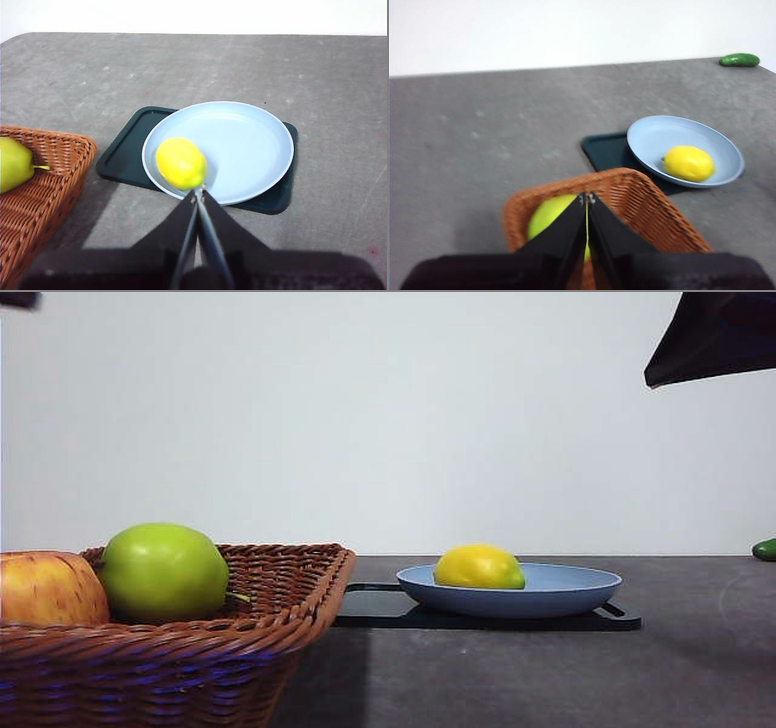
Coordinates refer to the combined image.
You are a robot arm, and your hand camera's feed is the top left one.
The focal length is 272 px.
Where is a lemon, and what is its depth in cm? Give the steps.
Pixel: (180, 163)
Opposite edges: (161, 143), (201, 183)
Apparent size = √((201 − 161)² + (183 − 143)²) = 57 px
Actual size ≈ 7.0 cm
Distance from the camera = focal length × actual size / apparent size = 272 × 7.0 / 57 = 33.4 cm
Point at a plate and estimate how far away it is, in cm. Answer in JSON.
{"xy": [241, 144], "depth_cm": 38.7}
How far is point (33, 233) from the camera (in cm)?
26.1
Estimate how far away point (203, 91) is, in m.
0.523
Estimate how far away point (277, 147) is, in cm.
36.5
